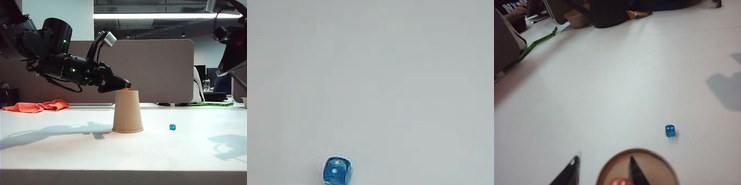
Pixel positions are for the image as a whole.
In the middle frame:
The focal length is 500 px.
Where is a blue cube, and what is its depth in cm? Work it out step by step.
Location: (337, 172)
Opposite edges: (324, 169), (351, 175)
Span in the image = √((351 - 324)² + (175 - 169)²) = 28 px
Actual span ≈ 1.4 cm
Distance from the camera = focal length × actual span / span in the image = 500 × 1.4 / 28 = 25.0 cm
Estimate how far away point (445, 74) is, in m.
0.301
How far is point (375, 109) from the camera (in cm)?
28.4
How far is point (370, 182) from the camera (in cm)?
26.1
